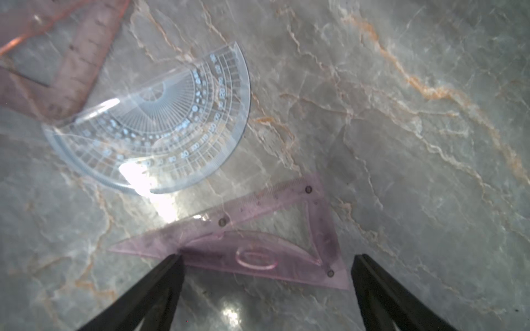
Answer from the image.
If the wrist camera were aimed at the protractor seen at x=154, y=123, which way should it pan to aim at the purple triangle seen at x=258, y=229, right or left? right
If I exchange the positions of the purple triangle seen at x=258, y=229 and the protractor seen at x=154, y=123, which way does the purple triangle seen at x=258, y=229 travel in this photo, right or left? left
